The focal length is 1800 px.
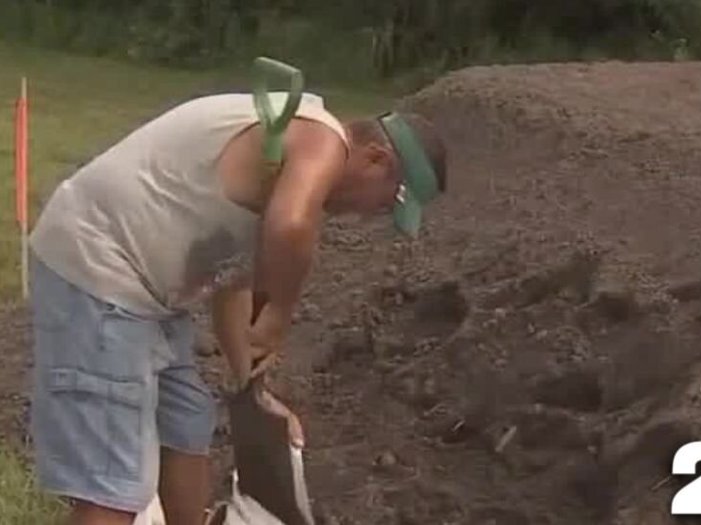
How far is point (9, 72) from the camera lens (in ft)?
46.8

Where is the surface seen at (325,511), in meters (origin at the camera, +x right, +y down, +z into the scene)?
(-0.07, 0.65, 4.71)

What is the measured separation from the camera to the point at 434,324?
18.7ft

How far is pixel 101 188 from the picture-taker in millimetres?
3556

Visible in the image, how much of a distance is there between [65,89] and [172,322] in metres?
9.87

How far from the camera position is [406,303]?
19.2 ft

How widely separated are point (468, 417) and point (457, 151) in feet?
5.83

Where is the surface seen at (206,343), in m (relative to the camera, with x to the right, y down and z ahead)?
(-0.46, 0.26, 5.81)

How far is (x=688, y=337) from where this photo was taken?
474 cm

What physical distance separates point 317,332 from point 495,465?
126 cm

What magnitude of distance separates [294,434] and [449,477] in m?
1.03

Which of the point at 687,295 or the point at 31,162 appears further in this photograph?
the point at 31,162

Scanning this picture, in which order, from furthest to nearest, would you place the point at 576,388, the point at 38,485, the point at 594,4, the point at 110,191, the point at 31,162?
the point at 594,4
the point at 31,162
the point at 576,388
the point at 38,485
the point at 110,191

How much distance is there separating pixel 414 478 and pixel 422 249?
4.88 ft

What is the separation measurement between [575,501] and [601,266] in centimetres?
97

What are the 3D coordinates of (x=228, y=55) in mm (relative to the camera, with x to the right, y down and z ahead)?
(-1105, -1872, 16201)

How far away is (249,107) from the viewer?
3533mm

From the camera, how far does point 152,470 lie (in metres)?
3.69

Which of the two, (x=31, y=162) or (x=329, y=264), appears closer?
(x=329, y=264)

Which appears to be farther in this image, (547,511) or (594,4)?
(594,4)

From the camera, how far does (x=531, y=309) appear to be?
5.35 metres

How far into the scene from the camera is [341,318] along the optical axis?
5.96m

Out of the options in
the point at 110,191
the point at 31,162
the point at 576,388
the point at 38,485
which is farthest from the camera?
the point at 31,162
